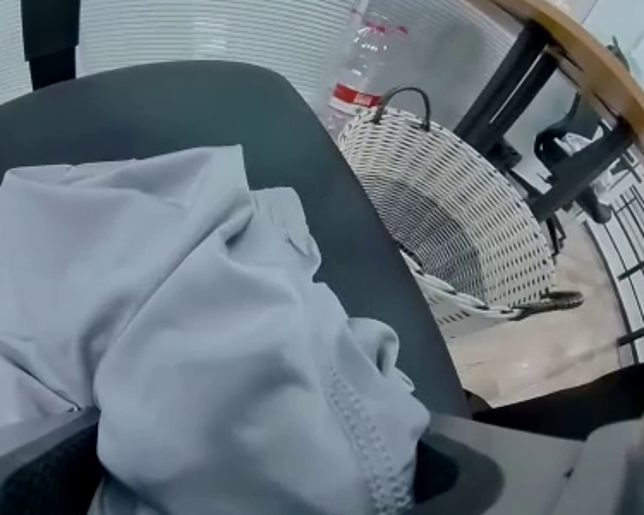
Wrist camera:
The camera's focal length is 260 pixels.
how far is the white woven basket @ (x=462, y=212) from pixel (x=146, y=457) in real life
0.680 m

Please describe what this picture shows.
The picture shows a light grey cloth item lying on a dark chair, with a white woven basket and a clear plastic bottle with a red label beside it, and a table with dark legs in the background.

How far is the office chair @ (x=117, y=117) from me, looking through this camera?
0.147 m

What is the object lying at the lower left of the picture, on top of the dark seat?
A piece of light grey fabric

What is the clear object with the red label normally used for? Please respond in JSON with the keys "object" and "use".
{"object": "plastic bottle", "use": "holding drinking water or another beverage"}

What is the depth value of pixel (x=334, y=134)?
1.100 m

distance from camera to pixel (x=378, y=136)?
0.476 m

